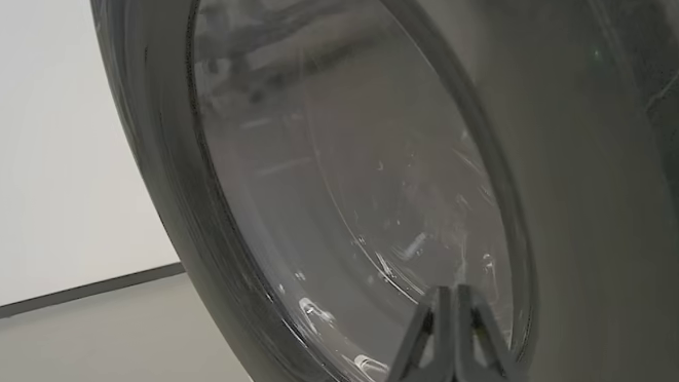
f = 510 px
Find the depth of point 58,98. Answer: 128.9 cm
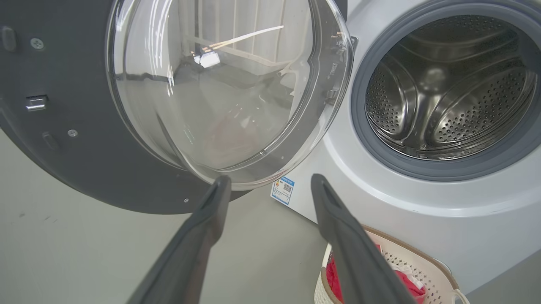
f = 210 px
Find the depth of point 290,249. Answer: 60.0 cm
